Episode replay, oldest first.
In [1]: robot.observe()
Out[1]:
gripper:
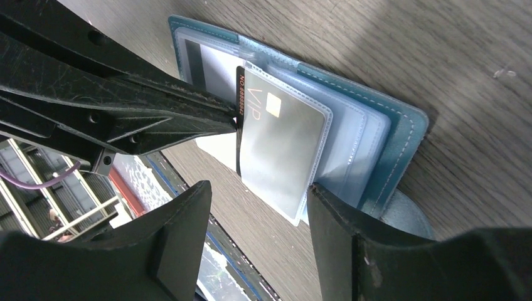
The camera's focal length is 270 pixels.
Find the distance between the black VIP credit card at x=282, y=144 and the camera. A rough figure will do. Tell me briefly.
Approximately 14cm.
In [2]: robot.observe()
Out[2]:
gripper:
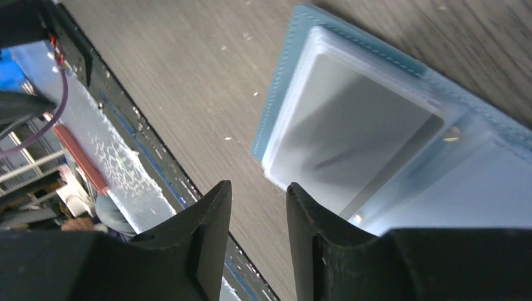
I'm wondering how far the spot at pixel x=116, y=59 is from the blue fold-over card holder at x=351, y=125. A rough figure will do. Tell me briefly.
Around 27cm, point to point.
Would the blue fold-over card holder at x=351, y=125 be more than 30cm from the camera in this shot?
No
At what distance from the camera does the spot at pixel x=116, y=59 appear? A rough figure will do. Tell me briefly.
Roughly 29cm from the viewpoint.
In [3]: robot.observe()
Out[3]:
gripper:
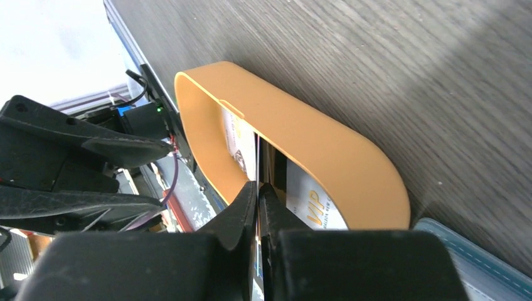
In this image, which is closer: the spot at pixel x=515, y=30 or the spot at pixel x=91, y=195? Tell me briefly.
The spot at pixel x=515, y=30, I think.
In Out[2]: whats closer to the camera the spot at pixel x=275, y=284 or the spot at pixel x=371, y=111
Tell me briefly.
It looks like the spot at pixel x=371, y=111 is nearer.
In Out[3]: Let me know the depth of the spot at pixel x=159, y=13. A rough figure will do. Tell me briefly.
31cm, roughly.
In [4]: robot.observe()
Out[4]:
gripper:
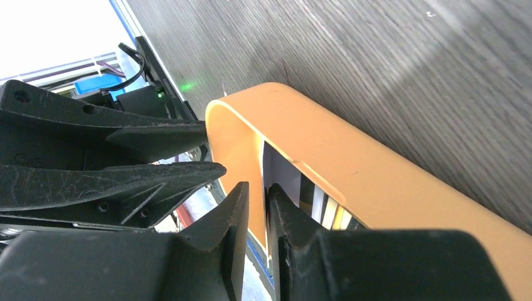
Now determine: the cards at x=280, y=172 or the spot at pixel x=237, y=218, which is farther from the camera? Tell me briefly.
The cards at x=280, y=172 is further.
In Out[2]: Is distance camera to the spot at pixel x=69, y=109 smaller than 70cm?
Yes
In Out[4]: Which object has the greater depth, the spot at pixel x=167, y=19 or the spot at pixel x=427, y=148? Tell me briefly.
The spot at pixel x=167, y=19 is more distant.
